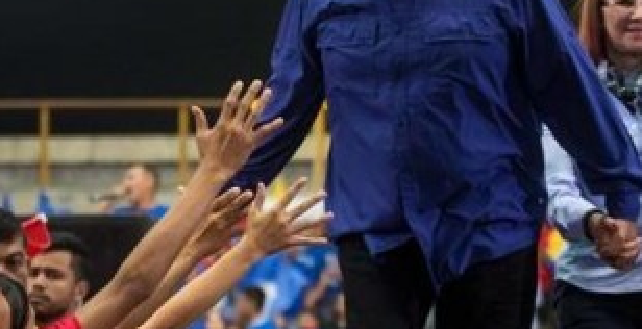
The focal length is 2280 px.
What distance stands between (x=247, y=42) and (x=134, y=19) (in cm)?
121

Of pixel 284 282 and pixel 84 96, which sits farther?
pixel 84 96

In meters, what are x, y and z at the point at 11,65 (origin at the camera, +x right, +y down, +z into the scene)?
(-3.26, -1.04, 24.21)

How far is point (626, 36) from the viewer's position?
5364 millimetres

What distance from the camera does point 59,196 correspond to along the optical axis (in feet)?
75.7

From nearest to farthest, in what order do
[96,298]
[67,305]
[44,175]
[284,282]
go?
1. [96,298]
2. [67,305]
3. [284,282]
4. [44,175]

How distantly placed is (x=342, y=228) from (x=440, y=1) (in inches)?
18.8

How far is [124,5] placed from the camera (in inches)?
949

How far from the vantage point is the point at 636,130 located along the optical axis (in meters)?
5.34

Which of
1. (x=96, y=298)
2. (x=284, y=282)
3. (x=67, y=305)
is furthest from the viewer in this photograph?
(x=284, y=282)

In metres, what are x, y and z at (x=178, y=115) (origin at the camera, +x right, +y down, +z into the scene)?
(-1.48, -0.51, 23.82)

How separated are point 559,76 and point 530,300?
450 mm

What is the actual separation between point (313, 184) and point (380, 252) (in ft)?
51.5

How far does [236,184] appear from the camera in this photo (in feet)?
15.2

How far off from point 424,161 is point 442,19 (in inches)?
10.9

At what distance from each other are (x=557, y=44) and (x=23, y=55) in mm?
20029

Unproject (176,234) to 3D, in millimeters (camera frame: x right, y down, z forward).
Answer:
(-259, 125, 4105)

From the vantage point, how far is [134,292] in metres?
4.13

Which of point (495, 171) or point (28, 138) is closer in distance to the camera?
point (495, 171)

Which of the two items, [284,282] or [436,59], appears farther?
[284,282]

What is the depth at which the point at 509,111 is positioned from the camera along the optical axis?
447 centimetres

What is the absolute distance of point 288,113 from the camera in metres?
4.61

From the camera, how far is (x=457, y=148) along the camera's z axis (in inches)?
172
